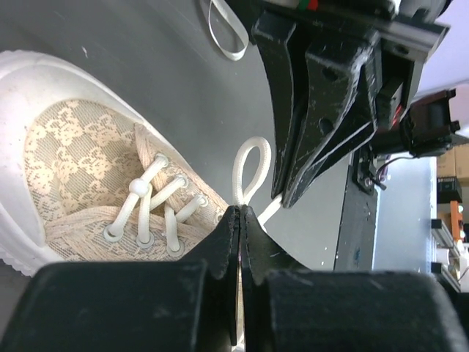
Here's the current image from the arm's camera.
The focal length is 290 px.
sideways offset the shoe at (97, 188) vs gripper
My estimate is 78 mm to the left.

How much farther forward along the tool axis is the shoe at (97, 188) than the fingertips?
Still 13 mm.

